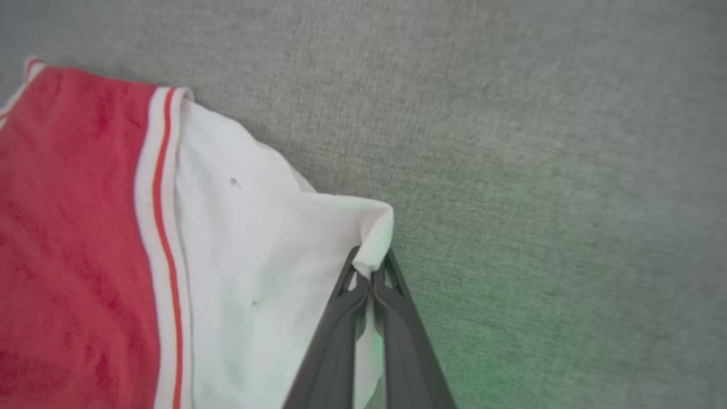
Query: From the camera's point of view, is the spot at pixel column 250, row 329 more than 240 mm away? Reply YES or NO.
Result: NO
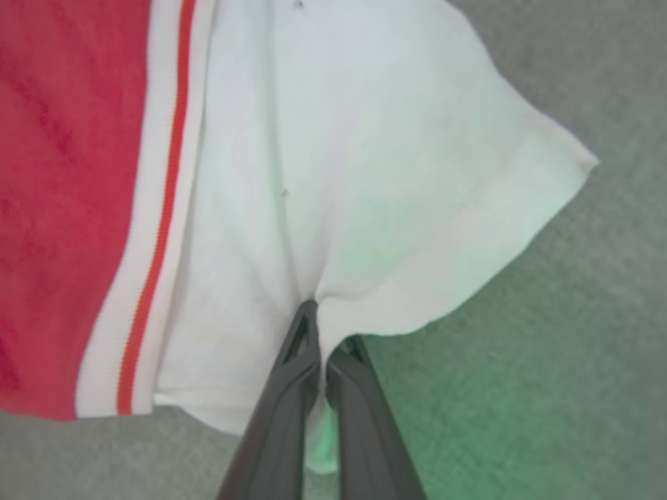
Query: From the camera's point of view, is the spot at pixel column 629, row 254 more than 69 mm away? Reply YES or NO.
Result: YES
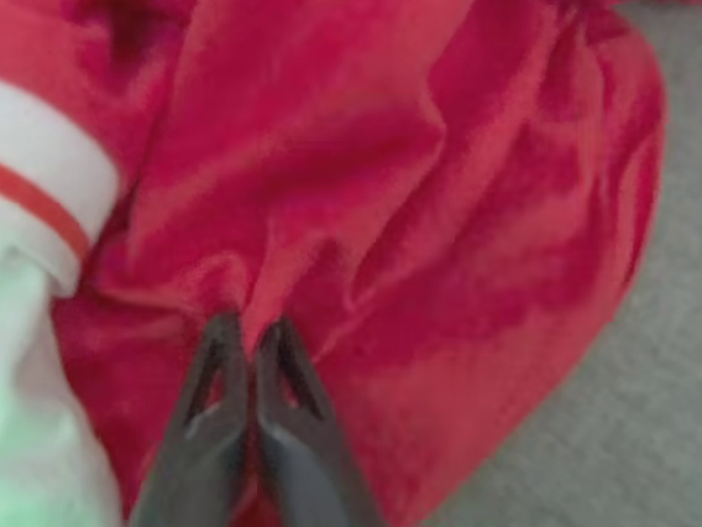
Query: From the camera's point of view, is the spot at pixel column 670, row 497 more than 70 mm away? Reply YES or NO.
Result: YES
